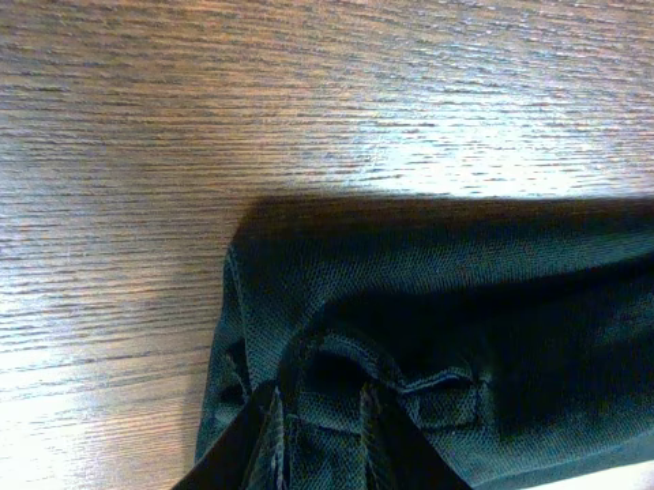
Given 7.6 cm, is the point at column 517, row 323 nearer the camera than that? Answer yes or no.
No
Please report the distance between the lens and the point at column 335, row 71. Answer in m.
Around 0.085 m.
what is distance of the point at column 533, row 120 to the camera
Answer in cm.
Depth: 10.3 cm.
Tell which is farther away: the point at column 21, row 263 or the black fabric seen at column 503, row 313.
The black fabric seen at column 503, row 313 sits farther back.
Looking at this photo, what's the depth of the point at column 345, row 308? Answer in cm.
It's about 11.4 cm away.
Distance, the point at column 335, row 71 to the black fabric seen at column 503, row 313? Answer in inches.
The distance is about 3.6 in.
